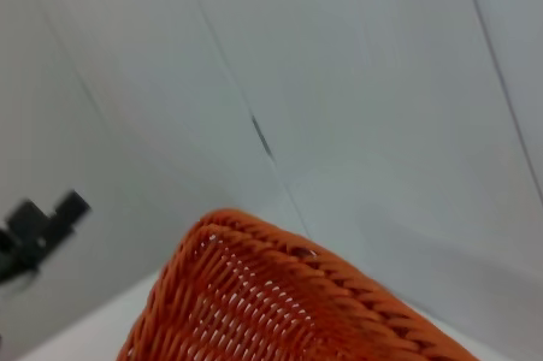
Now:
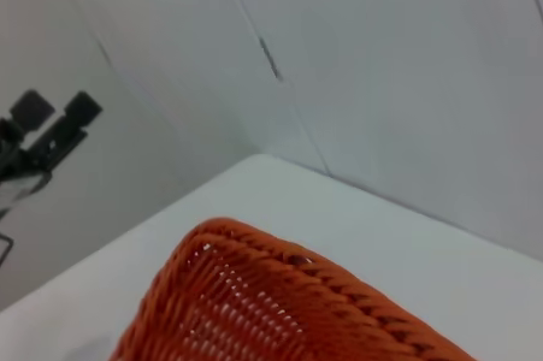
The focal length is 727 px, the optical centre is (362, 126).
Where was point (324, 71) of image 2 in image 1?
[313, 156]
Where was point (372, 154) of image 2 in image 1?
[356, 237]
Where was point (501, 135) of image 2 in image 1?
[482, 243]
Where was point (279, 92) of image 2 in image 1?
[267, 165]
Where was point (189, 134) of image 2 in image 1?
[173, 186]
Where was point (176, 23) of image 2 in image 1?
[167, 86]
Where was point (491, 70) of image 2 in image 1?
[475, 186]
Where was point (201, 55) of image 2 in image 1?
[191, 119]
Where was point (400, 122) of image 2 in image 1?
[385, 214]
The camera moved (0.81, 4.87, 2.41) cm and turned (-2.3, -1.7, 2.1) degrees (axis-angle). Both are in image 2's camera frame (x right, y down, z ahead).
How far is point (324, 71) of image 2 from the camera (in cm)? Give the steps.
Same point in image 1: (313, 156)
Lens distortion: small
Corrected for the turn = (313, 156) rotated by (2.3, 1.7, -2.1) degrees = (335, 128)
Shift in y = 128 - 71 = 57 px
Pixels from centre = 128 - 126 = 2 px
Depth = (focal length · move down - pixels from centre · move ahead) / shift = (727 · 4.87 - 2 · 2.41) / 57 = (3540.49 - 4.82) / 57 = 3535.67 / 57 = 62.0 cm
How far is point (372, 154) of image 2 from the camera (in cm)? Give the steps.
Same point in image 1: (356, 237)
Lens distortion: small
Corrected for the turn = (356, 237) rotated by (2.3, 1.7, -2.1) degrees = (381, 207)
Shift in y = 207 - 154 = 53 px
Pixels from centre = 207 - 126 = 81 px
Depth = (focal length · move down - pixels from centre · move ahead) / shift = (727 · 4.87 - 81 · 2.41) / 53 = (3540.49 - 195.21) / 53 = 3345.28 / 53 = 63.1 cm
